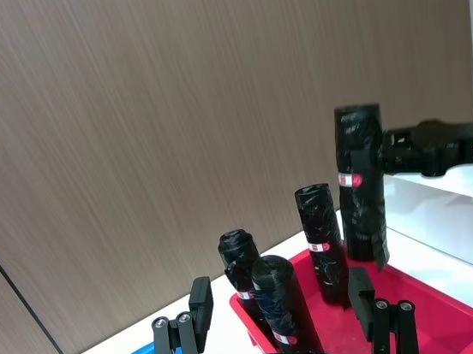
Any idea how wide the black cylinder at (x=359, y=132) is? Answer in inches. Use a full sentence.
Width-wise, the black cylinder at (x=359, y=132) comes in at 1.5 inches.
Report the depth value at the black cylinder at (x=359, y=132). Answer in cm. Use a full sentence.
Relative to the camera, the black cylinder at (x=359, y=132) sits at a depth of 30.0 centimeters.
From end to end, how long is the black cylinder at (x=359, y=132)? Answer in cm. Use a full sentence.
The longest side of the black cylinder at (x=359, y=132) is approximately 14.6 centimeters.
